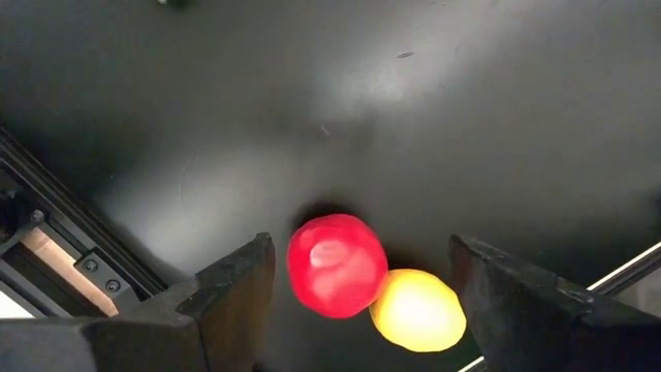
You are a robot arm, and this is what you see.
Q: Considering only the vertical axis of the image, is the red toy tomato at x=336, y=254 down or up from the yellow fruit at x=418, y=318?
A: Up
Q: left or right: which way must the yellow fruit at x=418, y=318 be moved to line up with the gripper?
A: Left
